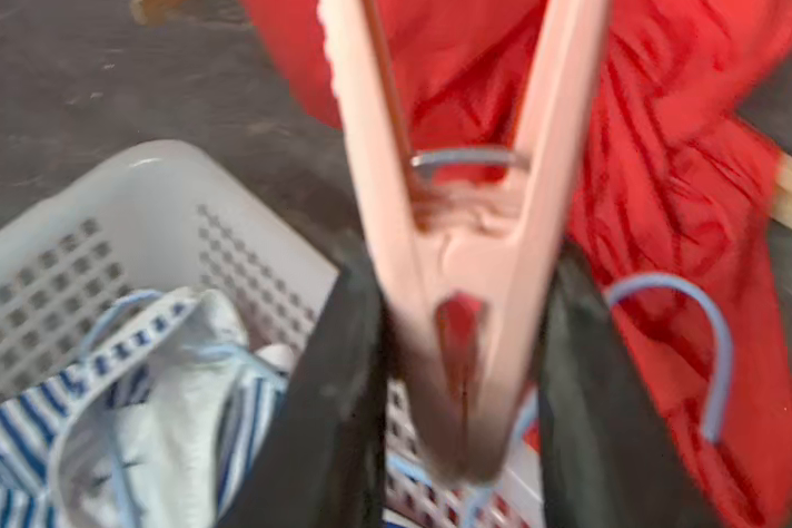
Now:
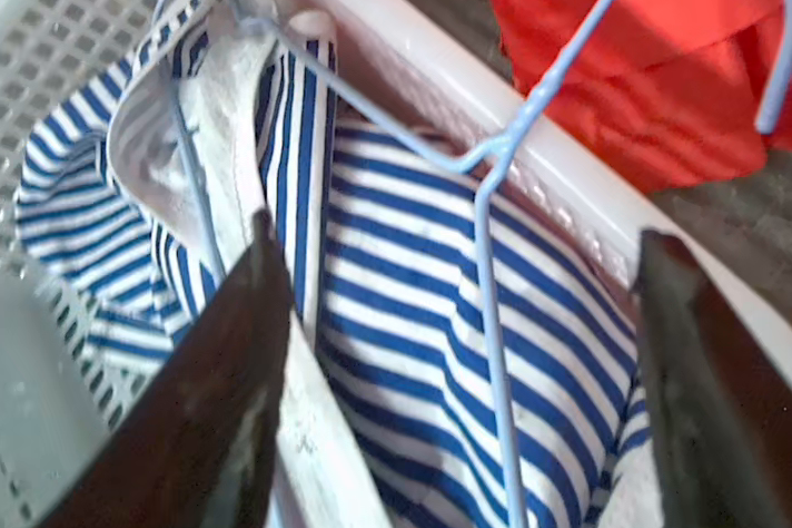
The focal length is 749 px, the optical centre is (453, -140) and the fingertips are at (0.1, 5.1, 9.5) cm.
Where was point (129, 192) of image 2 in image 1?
[66, 521]
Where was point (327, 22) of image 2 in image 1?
[294, 359]
